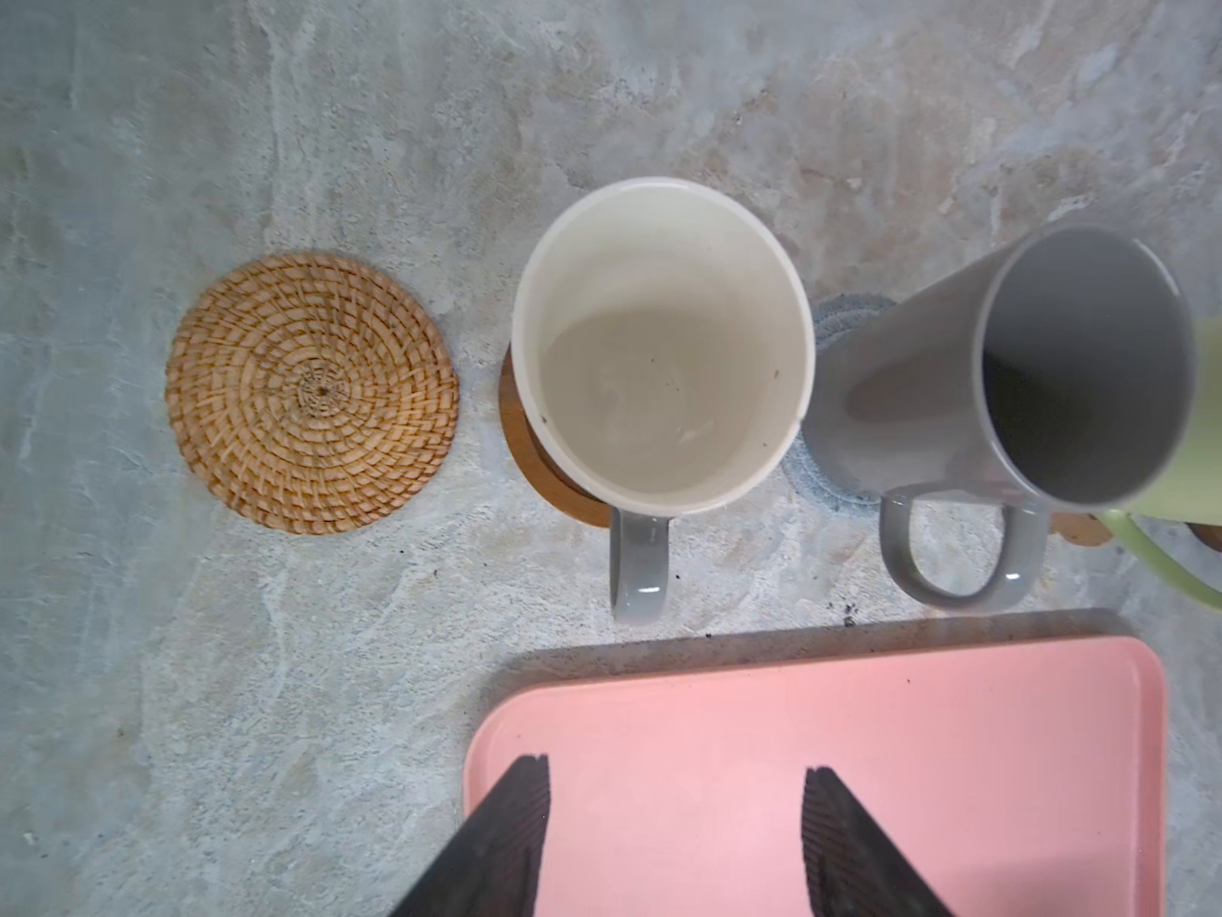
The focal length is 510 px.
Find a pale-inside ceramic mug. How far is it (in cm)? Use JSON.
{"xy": [703, 278], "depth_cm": 16.4}
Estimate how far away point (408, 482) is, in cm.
22.0
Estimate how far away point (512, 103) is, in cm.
23.2
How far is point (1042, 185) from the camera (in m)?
0.292
